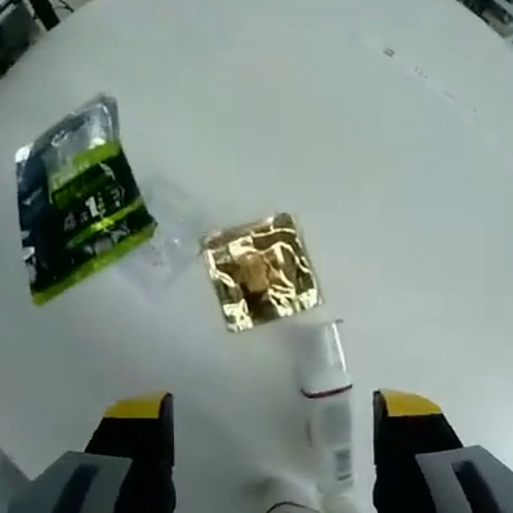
Input: Suppose someone at the camera is told the green snack packet at (84, 213) is leftward of the gold foil sachet at (261, 273). Were they told the truth? Format: JSON
Output: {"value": "yes"}
Input: Printed on a clear overhead transparency and flipped over, which side of the green snack packet at (84, 213) would the gold foil sachet at (261, 273) show up on, right or left? Format: JSON
Output: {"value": "left"}
